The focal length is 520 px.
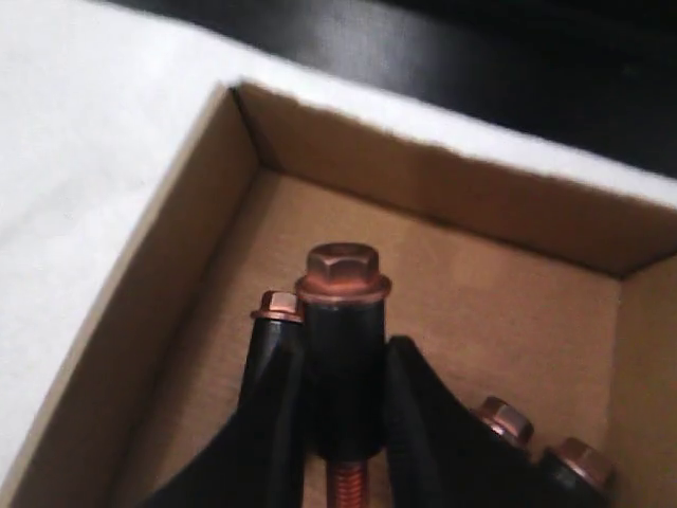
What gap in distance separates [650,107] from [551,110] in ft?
0.154

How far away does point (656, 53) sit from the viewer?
0.241 metres

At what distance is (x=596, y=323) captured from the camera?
220mm

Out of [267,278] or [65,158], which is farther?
[65,158]

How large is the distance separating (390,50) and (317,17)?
0.156 feet

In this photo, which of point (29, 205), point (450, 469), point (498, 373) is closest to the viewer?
point (450, 469)

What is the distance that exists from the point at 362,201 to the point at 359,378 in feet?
0.471

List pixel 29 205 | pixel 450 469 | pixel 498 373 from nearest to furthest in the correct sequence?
pixel 450 469
pixel 498 373
pixel 29 205

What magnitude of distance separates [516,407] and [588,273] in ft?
0.228

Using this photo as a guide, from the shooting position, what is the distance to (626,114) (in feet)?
0.856

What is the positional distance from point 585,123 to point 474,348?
13.3 cm

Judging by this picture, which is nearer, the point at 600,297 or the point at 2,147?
the point at 600,297

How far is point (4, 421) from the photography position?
0.201m

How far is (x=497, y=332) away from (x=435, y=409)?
142 millimetres

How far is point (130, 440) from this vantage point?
19.5 cm

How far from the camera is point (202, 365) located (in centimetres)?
20.8

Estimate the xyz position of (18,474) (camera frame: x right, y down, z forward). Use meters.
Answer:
(-0.085, 0.063, 0.137)

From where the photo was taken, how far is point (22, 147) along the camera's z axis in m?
0.267

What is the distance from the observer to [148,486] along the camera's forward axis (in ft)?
0.619

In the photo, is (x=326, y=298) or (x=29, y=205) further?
(x=29, y=205)

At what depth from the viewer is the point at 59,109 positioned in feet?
0.901

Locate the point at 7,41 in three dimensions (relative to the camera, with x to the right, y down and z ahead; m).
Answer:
(-0.186, -0.107, 0.291)

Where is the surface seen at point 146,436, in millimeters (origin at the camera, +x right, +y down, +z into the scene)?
(-73, 76, 196)
